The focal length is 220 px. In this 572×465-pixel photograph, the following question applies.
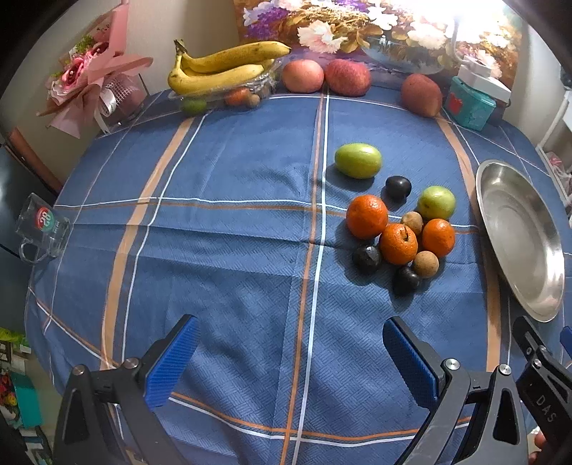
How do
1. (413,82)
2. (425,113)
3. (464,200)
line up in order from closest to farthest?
(464,200) < (413,82) < (425,113)

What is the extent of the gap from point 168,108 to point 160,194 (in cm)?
27.2

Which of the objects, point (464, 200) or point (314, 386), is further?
point (464, 200)

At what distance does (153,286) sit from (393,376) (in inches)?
9.52

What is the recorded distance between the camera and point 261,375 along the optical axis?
157mm

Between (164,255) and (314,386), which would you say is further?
(164,255)

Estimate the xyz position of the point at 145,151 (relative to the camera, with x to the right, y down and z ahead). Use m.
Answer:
(-0.246, -0.170, 0.286)

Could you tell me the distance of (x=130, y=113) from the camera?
1.164 ft

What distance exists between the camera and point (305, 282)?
0.185 metres

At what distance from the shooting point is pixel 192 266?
0.650 ft

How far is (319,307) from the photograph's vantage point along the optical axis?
176 mm

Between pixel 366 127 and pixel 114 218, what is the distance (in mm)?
376

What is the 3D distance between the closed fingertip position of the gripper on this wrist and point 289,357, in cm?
5.9

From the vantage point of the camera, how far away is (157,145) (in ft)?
0.942

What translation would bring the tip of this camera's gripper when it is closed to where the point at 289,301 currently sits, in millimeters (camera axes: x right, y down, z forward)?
(0, 7, 49)

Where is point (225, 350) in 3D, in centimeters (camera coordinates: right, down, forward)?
(-5.5, 8.3, 16.7)

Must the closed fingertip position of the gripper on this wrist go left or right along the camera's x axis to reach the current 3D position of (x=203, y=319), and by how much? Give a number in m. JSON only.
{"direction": "left", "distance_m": 0.076}

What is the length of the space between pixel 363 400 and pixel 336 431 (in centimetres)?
3.5

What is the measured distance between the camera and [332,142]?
245mm

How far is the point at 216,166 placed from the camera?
246 millimetres

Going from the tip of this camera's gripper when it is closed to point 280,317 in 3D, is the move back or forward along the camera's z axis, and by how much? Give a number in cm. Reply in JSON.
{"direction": "forward", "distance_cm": 4.5}

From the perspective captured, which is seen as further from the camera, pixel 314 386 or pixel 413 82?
pixel 413 82

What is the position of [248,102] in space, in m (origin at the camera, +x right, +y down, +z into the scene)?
(-0.063, -0.233, 0.281)

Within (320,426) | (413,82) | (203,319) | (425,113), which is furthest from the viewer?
(425,113)

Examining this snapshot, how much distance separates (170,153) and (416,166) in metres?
0.339

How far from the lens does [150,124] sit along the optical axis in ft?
1.069

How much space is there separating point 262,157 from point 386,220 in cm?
16.0
